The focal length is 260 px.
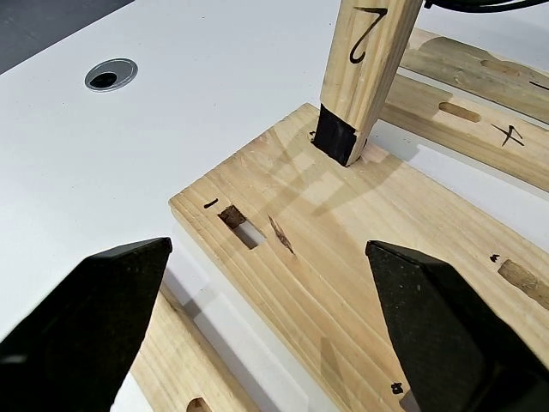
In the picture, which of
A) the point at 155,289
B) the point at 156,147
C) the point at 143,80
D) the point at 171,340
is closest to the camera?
the point at 155,289

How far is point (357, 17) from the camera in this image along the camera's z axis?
134 mm

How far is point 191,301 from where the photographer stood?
6.71 inches

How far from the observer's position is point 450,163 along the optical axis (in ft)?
0.669

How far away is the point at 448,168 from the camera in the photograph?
20.2cm

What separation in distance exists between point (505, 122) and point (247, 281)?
220mm

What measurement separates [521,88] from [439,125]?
3.24 inches

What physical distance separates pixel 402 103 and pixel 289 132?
0.321 ft

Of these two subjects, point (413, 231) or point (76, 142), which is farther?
point (76, 142)

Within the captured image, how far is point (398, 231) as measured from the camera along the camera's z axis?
0.157 m

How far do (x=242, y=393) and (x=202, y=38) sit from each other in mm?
367

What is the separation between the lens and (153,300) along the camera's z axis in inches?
3.35

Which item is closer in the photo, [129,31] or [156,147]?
[156,147]

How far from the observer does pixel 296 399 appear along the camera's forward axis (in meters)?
0.141

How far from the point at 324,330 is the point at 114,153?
234mm

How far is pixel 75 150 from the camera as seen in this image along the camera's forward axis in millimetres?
244

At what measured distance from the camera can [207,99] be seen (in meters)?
0.264

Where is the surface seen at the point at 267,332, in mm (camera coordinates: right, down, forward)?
(-4, 65, 157)

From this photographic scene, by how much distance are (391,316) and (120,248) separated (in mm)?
85

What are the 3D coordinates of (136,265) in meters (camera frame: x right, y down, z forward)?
(-0.040, 0.012, 0.076)

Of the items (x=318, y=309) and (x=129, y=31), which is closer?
(x=318, y=309)

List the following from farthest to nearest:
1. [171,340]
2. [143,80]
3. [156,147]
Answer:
1. [143,80]
2. [156,147]
3. [171,340]

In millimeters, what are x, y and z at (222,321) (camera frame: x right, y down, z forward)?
(-32, 60, 163)
